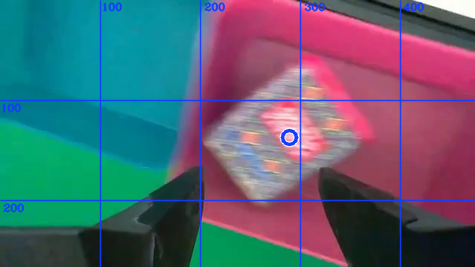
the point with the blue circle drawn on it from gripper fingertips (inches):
2
